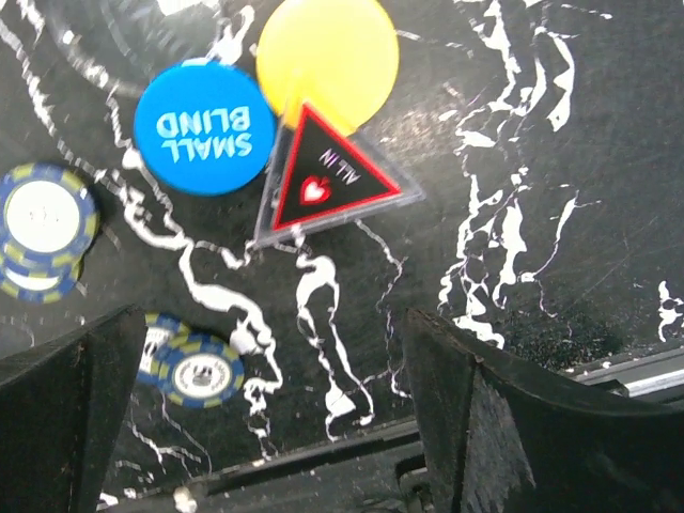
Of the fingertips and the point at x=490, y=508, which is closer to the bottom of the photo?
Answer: the point at x=490, y=508
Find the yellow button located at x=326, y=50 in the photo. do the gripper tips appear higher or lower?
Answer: lower
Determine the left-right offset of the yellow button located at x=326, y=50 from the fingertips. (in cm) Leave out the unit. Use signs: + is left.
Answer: -2.0
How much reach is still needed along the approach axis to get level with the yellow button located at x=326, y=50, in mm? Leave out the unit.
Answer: 78
